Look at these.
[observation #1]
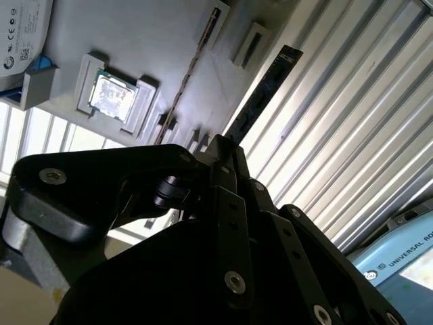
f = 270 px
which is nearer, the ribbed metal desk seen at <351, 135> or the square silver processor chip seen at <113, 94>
square silver processor chip
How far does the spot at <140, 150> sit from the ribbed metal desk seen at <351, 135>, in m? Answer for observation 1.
0.243
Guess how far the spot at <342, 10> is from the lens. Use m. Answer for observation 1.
0.220
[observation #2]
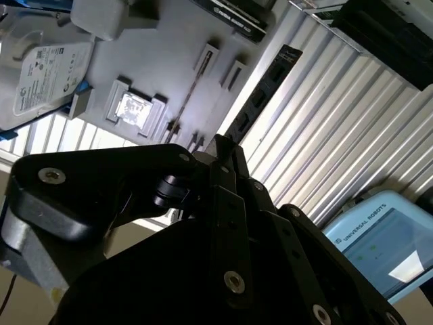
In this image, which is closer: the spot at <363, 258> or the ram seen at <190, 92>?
ram seen at <190, 92>
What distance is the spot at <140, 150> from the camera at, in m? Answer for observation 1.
0.099
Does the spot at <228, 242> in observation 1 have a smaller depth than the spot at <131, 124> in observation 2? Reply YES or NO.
YES.
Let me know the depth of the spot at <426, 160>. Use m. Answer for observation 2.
0.382
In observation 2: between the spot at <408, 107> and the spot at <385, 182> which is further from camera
spot at <385, 182>
